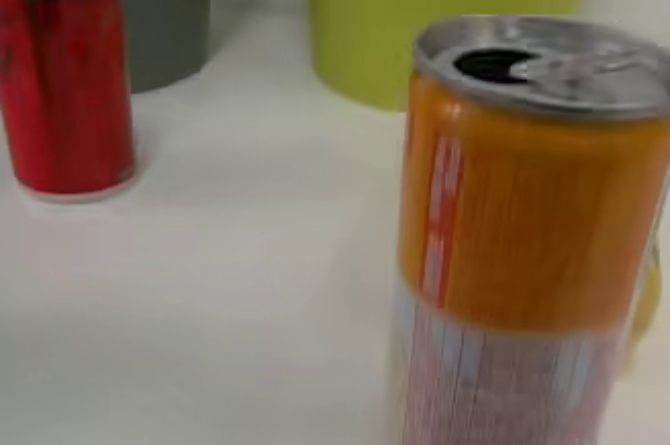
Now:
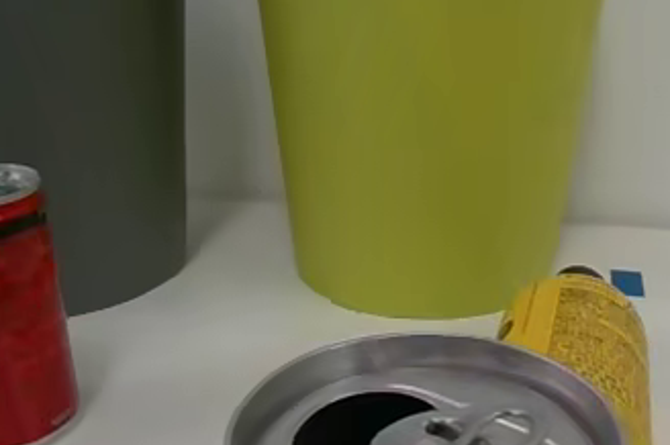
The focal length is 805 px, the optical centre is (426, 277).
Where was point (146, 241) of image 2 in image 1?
[177, 32]
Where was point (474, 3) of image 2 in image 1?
out of view
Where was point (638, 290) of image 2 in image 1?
hidden
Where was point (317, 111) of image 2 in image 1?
out of view
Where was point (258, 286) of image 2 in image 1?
[281, 83]
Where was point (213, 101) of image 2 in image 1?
out of view
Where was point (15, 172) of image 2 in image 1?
out of view
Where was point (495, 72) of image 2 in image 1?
out of view
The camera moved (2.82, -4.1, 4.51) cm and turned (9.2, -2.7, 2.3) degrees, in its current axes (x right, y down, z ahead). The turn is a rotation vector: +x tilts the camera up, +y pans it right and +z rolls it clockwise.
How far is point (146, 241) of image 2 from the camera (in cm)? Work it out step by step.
Same point in image 1: (177, 32)
Lens distortion: small
Without the rotation = (177, 32) rotated by (-9.2, 2.7, -2.3) degrees = (219, 179)
Parallax in x = 219 - 146 = 73 px
Pixels from centre = 219 - 426 = -207 px
Depth = (focal length * move right - pixels from centre * move ahead) / parallax = (805 * 2.82 - (-207) * 4.51) / 73 = (2270.1 - (-933.57)) / 73 = 3203.67 / 73 = 43.9 cm
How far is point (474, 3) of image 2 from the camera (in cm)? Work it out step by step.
Same point in image 1: out of view, so can't triangulate
Depth: about 35.4 cm
